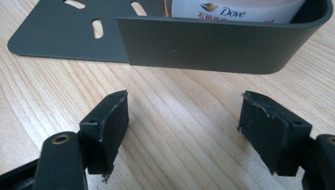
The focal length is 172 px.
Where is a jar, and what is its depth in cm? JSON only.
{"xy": [238, 10], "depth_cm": 8.7}
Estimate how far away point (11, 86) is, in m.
0.118
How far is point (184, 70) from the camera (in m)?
0.125
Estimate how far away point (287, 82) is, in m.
0.121
